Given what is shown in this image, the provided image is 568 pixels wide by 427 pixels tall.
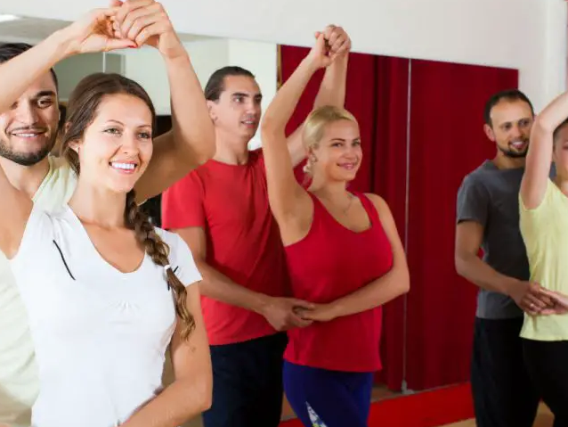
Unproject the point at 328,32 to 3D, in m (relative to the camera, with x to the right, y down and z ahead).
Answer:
(0.13, -0.54, 2.75)

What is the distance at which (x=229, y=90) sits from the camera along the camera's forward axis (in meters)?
3.31

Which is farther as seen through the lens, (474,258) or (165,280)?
(474,258)

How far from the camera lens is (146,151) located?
1787 millimetres

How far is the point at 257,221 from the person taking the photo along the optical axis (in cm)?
321

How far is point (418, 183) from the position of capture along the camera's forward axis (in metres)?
4.89

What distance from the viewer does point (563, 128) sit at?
3.43 metres

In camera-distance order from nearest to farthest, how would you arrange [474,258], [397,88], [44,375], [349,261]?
1. [44,375]
2. [349,261]
3. [474,258]
4. [397,88]

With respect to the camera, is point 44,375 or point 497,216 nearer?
point 44,375

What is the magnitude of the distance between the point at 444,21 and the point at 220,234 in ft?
7.68

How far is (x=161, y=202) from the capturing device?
11.7 feet

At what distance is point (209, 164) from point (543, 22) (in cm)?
305

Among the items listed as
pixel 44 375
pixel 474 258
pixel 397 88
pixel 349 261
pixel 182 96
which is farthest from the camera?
pixel 397 88

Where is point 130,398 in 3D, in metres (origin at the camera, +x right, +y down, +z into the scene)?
(-0.28, 0.34, 1.65)

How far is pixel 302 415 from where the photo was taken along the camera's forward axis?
2.81m

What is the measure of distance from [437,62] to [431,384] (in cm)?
174

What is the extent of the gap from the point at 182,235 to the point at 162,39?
1.37m

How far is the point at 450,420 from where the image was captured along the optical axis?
5.07 meters

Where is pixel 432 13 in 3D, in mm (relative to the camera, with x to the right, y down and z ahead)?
(779, -1048, 4850)

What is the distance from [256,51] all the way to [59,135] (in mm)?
1903

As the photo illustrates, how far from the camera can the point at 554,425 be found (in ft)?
11.3

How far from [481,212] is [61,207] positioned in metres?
2.14
